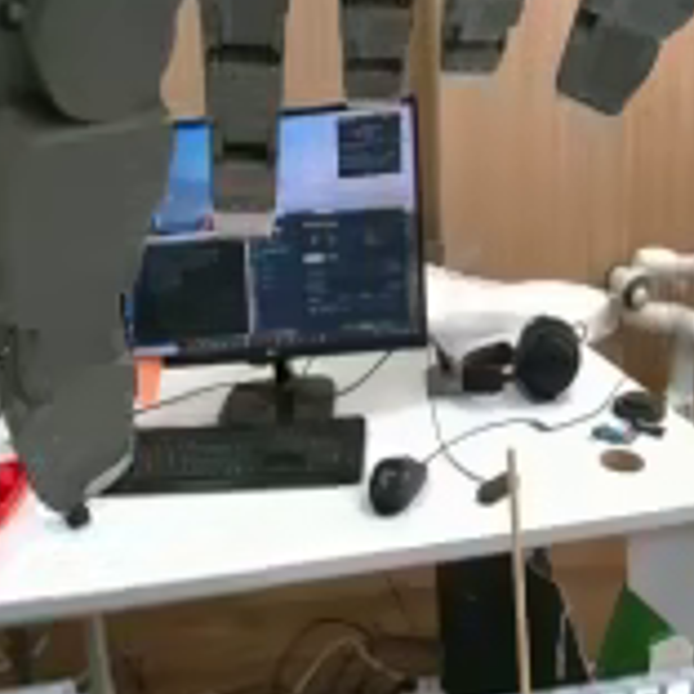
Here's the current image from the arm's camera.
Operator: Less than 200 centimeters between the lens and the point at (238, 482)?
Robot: yep
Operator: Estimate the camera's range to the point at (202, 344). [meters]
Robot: 1.076 meters
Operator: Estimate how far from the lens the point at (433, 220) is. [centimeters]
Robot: 265.1 centimeters
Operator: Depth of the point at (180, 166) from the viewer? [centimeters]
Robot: 105.2 centimeters
